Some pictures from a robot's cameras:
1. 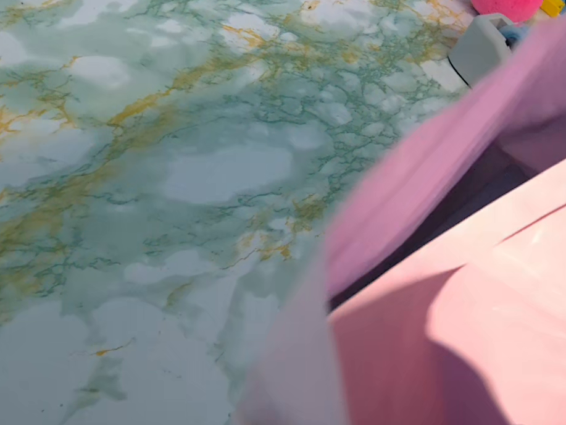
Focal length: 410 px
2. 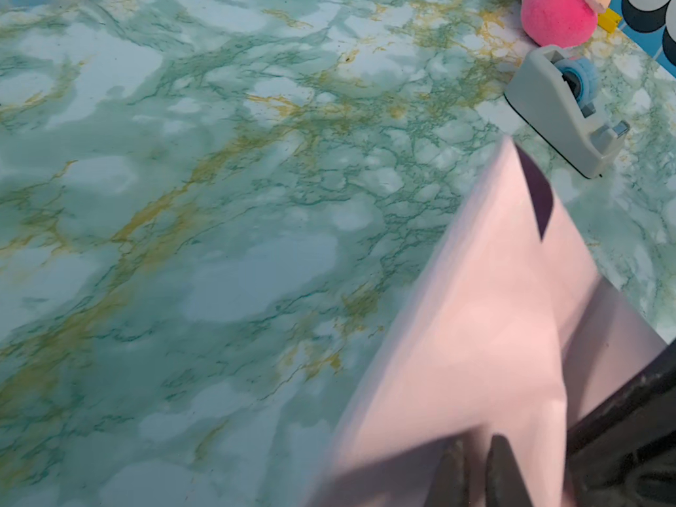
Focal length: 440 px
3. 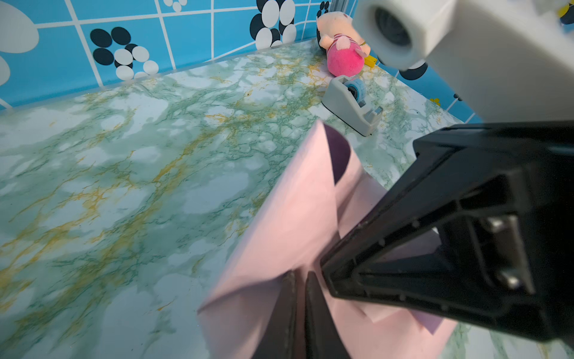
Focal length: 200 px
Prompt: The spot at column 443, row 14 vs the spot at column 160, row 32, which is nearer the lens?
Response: The spot at column 443, row 14 is closest.

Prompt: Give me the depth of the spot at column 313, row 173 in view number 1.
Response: It's roughly 0.29 meters from the lens.

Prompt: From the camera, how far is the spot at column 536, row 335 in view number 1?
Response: Around 0.10 meters.

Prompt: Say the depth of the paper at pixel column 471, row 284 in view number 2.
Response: It's 0.08 meters away.

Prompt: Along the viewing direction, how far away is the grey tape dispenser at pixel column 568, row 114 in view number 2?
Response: Approximately 0.33 meters.

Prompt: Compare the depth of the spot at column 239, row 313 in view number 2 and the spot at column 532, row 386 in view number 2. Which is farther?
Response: The spot at column 239, row 313 in view number 2, it's more distant.

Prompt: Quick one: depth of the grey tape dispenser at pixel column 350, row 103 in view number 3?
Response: Around 0.37 meters.

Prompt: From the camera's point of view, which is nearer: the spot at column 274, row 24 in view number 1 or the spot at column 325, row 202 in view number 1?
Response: the spot at column 325, row 202 in view number 1

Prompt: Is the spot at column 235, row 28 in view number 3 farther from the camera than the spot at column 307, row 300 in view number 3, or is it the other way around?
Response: The spot at column 235, row 28 in view number 3 lies farther out.

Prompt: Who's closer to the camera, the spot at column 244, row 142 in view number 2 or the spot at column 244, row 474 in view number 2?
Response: The spot at column 244, row 474 in view number 2 is closer.

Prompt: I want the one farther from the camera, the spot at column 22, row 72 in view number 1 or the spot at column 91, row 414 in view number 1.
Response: The spot at column 22, row 72 in view number 1 is deeper.

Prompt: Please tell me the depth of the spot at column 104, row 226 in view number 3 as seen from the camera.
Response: 0.21 meters, roughly.

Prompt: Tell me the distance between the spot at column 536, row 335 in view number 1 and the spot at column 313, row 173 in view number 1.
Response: I get 0.20 meters.

